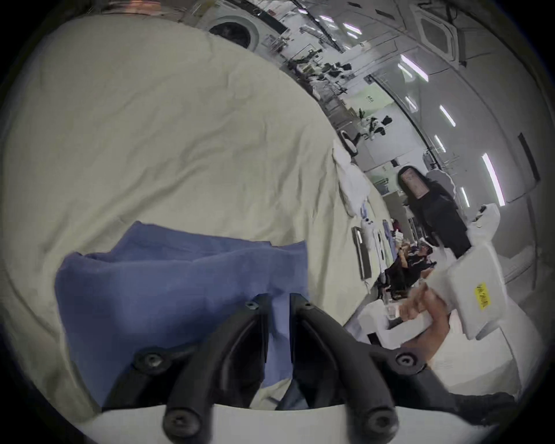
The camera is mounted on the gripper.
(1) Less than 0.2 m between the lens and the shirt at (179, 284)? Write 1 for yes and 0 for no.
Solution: 1
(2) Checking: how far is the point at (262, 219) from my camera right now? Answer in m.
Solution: 0.228
